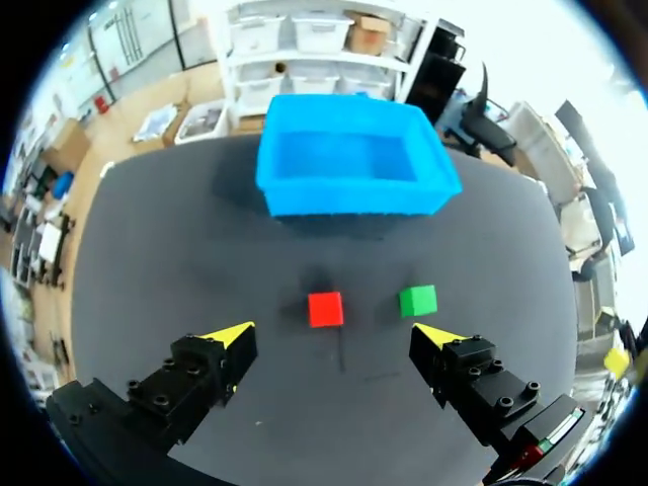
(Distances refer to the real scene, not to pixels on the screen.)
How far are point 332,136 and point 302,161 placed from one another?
7.3 centimetres

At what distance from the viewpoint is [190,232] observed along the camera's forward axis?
22.4 cm

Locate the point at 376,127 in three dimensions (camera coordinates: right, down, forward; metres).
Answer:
(0.069, -0.195, 0.301)

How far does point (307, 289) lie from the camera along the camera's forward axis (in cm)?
22.5

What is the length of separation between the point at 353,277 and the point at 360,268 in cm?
1.4

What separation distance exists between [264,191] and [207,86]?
1.684 meters

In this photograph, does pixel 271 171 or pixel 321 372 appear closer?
pixel 321 372

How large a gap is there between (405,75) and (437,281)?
4.435 feet

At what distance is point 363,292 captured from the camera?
0.232 m

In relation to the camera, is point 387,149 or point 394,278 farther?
point 387,149

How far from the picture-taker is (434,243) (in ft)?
0.877

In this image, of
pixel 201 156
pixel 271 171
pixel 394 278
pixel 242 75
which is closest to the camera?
pixel 271 171

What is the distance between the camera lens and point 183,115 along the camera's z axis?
3.287 feet

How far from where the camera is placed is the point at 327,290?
22.7 centimetres

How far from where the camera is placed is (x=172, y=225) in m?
0.222

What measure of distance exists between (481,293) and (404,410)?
0.634ft

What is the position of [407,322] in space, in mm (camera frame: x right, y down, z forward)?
(86, 86, 226)

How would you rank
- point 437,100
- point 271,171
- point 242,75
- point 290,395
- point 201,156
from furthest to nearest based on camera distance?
point 437,100 → point 242,75 → point 201,156 → point 271,171 → point 290,395

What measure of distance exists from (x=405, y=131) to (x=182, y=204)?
36.3 cm

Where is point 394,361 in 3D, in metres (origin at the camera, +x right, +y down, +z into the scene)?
(0.068, 0.128, 0.208)

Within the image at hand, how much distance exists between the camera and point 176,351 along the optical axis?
0.059 meters

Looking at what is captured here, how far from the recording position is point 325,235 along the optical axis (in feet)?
0.816
